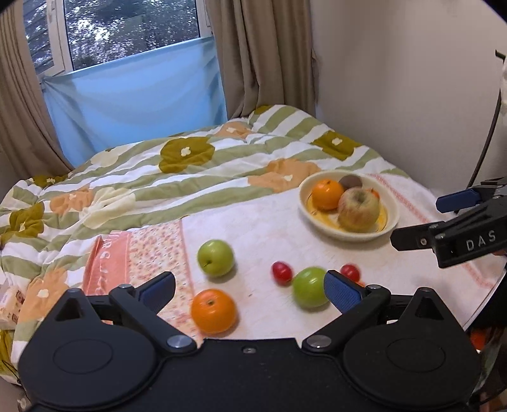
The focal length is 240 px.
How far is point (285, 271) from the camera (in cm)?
31.6
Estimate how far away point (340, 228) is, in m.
0.391
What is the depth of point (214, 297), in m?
0.271
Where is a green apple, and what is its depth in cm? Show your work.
Position in the image: (215, 256)
Edge pixels: (207, 241), (224, 274)
Apparent span = sqrt((224 - 207)**2 + (274 - 241)**2) = 37 px
Actual span ~ 5.2 cm
Depth = focal length * actual span / apparent span = 240 * 5.2 / 37 = 33.7 cm
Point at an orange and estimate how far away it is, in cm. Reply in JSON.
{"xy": [214, 312], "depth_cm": 26.2}
